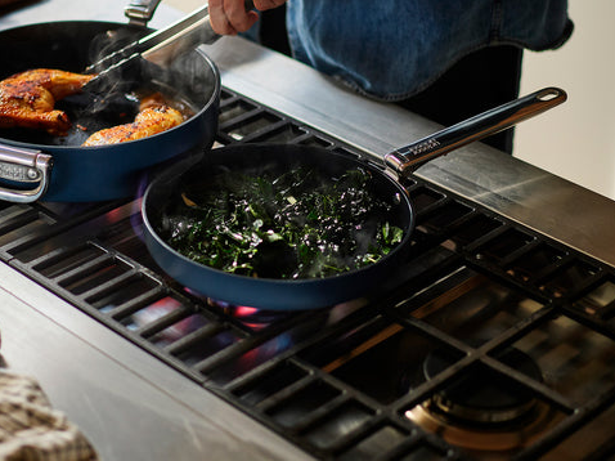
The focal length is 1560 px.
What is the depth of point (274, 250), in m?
1.329
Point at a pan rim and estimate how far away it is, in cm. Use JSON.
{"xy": [50, 146], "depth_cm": 142.9}
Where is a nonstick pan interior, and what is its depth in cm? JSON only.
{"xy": [255, 283], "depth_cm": 126.9}
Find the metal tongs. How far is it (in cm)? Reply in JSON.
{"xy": [174, 37], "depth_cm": 155.9}
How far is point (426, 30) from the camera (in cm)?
169.4
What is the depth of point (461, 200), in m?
1.462
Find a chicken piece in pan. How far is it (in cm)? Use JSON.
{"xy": [26, 101], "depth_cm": 152.6}
